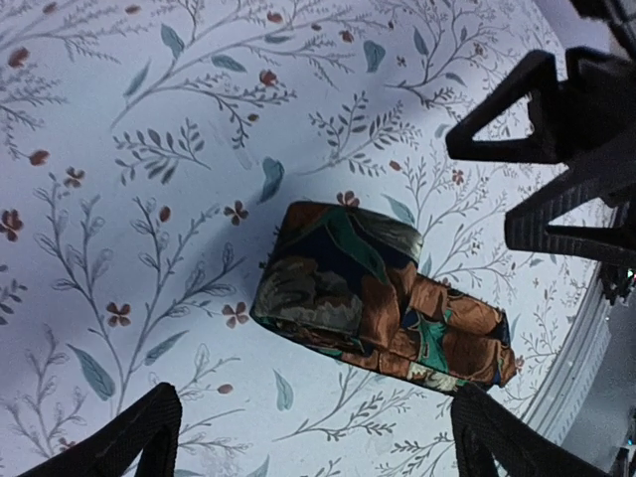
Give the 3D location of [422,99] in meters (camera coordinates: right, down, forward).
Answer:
(0.085, -0.105, 0.244)

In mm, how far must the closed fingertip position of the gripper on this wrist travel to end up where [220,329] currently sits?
91

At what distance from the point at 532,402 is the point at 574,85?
30.0 centimetres

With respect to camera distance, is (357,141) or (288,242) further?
(357,141)

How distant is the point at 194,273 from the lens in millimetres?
168

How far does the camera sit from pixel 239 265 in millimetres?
178

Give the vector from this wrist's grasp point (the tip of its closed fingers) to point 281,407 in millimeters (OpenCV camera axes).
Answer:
(-20, 48, 83)

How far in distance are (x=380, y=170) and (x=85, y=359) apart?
0.21 m

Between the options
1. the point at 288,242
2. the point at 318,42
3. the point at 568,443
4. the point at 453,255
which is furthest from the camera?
the point at 568,443

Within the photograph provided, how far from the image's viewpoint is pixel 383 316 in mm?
134

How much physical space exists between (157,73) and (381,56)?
0.16 m

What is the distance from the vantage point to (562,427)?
296 mm

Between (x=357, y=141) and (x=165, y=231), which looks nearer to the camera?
(x=165, y=231)

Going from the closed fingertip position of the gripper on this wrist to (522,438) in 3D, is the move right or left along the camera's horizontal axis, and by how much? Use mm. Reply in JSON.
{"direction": "right", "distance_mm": 47}

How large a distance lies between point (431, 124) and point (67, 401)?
304 millimetres

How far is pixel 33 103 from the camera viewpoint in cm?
13.7

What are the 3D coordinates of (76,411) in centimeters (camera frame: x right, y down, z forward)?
(-12.8, 9.5, 13.2)

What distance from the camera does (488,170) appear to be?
266 millimetres

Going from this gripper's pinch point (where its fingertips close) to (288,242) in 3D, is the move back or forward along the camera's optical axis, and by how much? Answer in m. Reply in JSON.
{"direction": "forward", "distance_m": 0.059}

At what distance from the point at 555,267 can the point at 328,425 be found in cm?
28.5

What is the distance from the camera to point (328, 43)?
21.6cm

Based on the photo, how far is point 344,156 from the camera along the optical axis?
210 mm

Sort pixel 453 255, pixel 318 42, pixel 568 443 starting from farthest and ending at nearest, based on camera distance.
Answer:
1. pixel 568 443
2. pixel 453 255
3. pixel 318 42

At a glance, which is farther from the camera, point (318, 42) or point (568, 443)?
point (568, 443)

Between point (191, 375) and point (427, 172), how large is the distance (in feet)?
0.67

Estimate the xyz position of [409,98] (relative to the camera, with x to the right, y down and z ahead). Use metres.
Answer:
(0.072, -0.103, 0.239)

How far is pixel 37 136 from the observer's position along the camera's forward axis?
13.8 cm
